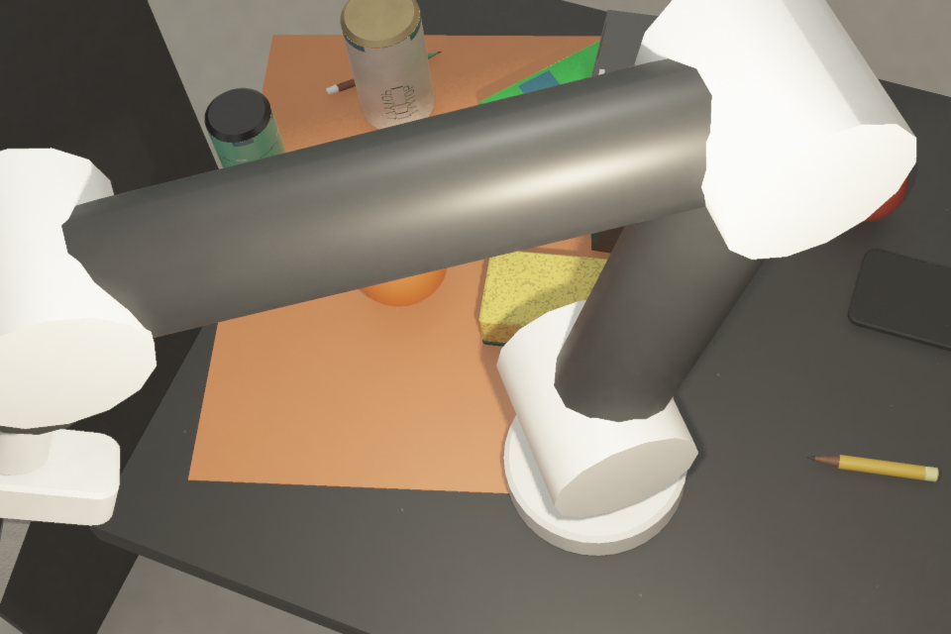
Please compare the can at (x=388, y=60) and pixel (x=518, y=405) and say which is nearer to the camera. Pixel (x=518, y=405).
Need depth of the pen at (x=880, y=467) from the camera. 100.2 cm.
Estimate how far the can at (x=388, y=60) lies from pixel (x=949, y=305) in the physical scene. 48.9 cm.
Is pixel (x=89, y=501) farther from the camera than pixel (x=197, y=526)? No.
